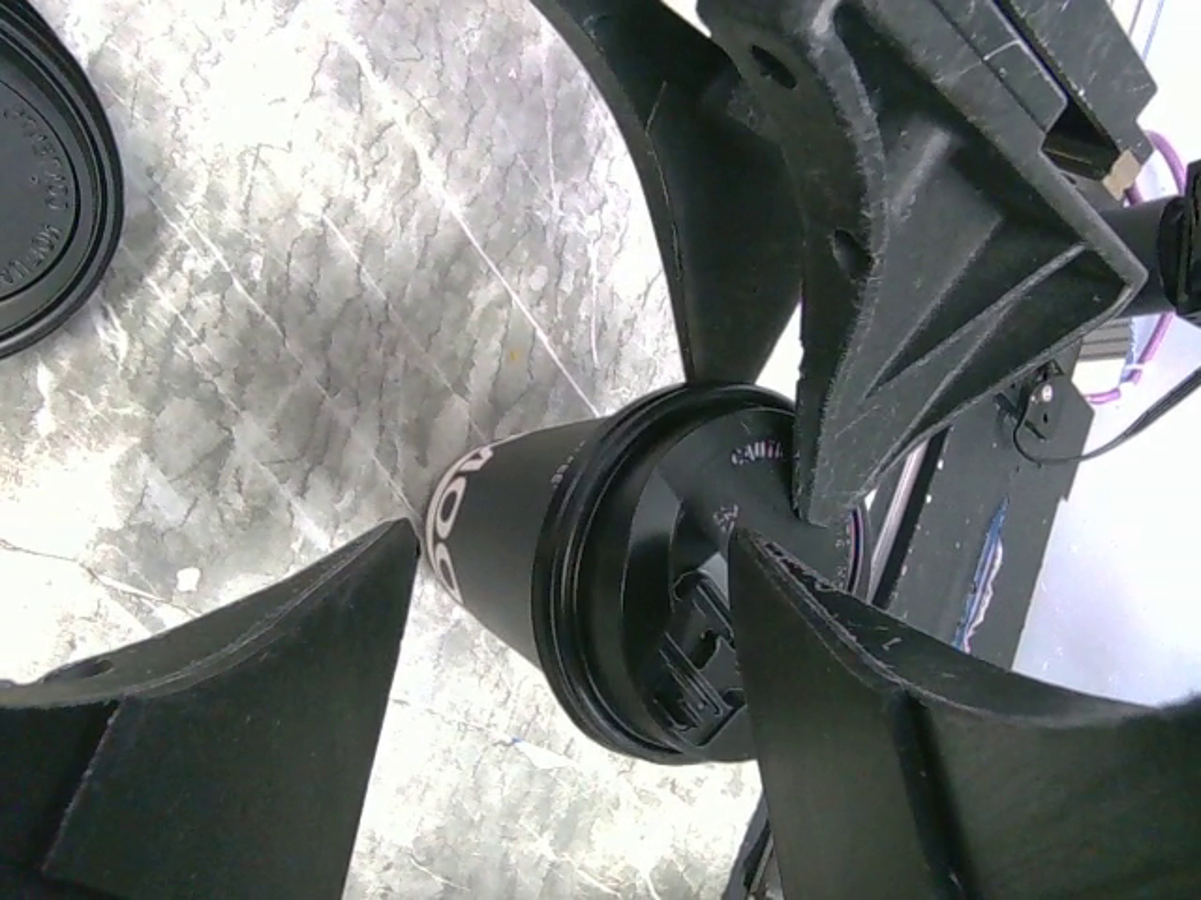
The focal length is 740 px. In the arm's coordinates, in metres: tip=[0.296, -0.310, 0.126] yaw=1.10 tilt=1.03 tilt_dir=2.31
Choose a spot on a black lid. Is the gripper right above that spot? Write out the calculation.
Black lid: at (60, 167)
Where the gripper would land: (558, 540)
Gap right in the image ~ -0.097 m
Gap up in the image ~ 0.087 m
Image right, in the arm's axes = (cos(yaw), sin(yaw)) = (cos(1.10), sin(1.10)) = (0.454, 0.891)
Image up, in the arm's axes = (-sin(yaw), cos(yaw)) = (-0.891, 0.454)
Move = gap right * image right + gap up * image up = -0.097 * (0.454, 0.891) + 0.087 * (-0.891, 0.454) = (-0.122, -0.047) m
Target = tip + move = (0.296, -0.310) + (-0.122, -0.047) = (0.174, -0.357) m
Length of the move = sqrt((-0.122)**2 + (-0.047)**2) = 0.131 m
Lined up (within 0.02 m)? 0.131 >= 0.02, so no
